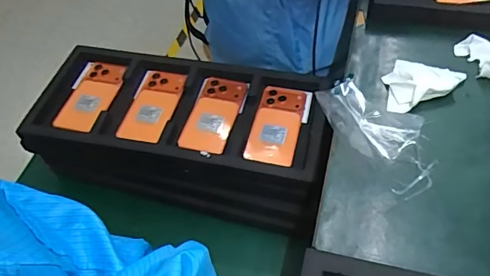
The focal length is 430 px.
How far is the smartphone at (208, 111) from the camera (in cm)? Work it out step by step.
Opposite edges: (230, 80), (198, 151)
True span across the view ≈ 13.1 cm
Span in pixels = √((230 - 198)² + (151 - 80)²) = 78 px
Distance from the camera = focal length · true span / span in pixels = 430 · 13.1 / 78 = 72.2 cm
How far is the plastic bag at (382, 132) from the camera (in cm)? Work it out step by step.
Opposite edges: (338, 81), (432, 184)
True span across the view ≈ 17.2 cm
Span in pixels = √((432 - 338)² + (184 - 81)²) = 139 px
Distance from the camera = focal length · true span / span in pixels = 430 · 17.2 / 139 = 53.2 cm
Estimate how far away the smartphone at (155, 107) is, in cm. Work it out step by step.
Opposite edges: (169, 72), (134, 140)
True span across the view ≈ 13.2 cm
Span in pixels = √((169 - 134)² + (140 - 72)²) = 76 px
Distance from the camera = focal length · true span / span in pixels = 430 · 13.2 / 76 = 74.7 cm
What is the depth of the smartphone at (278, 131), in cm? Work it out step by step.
Opposite edges: (283, 88), (266, 163)
True span across the view ≈ 12.9 cm
Span in pixels = √((283 - 266)² + (163 - 88)²) = 77 px
Distance from the camera = focal length · true span / span in pixels = 430 · 12.9 / 77 = 72.0 cm
